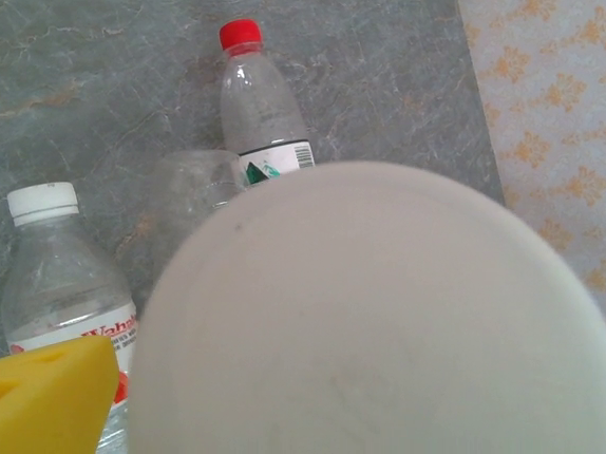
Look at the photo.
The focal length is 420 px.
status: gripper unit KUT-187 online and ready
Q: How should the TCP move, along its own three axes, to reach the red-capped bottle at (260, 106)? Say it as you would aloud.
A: left twenty-eight millimetres, up two millimetres and forward two hundred thirty-eight millimetres
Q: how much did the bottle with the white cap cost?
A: can't tell from the photo
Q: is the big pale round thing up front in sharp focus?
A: no, it's blurry
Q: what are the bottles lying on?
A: a grey marbled surface
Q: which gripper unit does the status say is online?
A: the status says unit KUT-187 is online.
